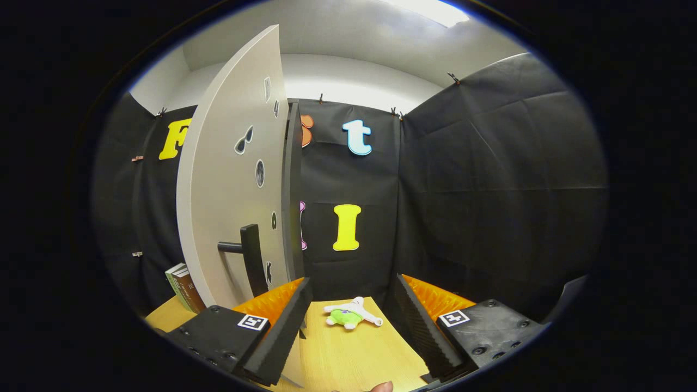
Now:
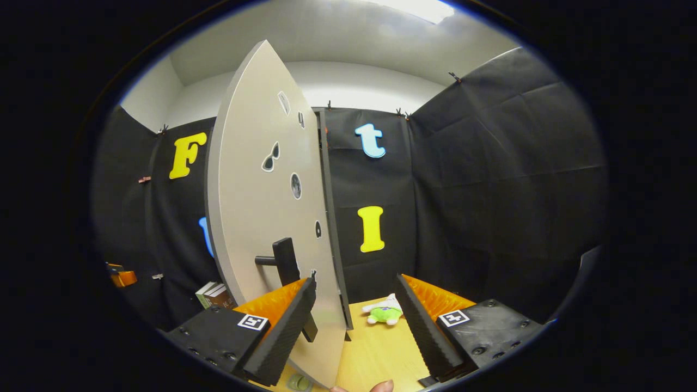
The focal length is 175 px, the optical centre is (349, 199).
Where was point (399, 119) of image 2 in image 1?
[392, 118]
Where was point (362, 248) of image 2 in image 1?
[335, 246]
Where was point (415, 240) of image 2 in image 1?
[393, 244]
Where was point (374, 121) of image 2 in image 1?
[365, 117]
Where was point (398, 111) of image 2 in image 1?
[393, 110]
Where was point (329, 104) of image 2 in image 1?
[320, 97]
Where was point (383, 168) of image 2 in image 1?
[367, 166]
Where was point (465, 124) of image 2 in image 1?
[458, 128]
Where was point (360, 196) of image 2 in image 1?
[338, 193]
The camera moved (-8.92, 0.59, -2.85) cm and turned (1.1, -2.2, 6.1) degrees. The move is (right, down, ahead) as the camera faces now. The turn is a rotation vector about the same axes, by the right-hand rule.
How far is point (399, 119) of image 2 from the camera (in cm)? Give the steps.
Same point in image 1: (392, 118)
Lens distortion: too large to triangulate
Estimated depth ≈ 115.3 cm
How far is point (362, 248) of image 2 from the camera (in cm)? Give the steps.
Same point in image 1: (335, 246)
Lens distortion: too large to triangulate
Estimated depth ≈ 100.0 cm
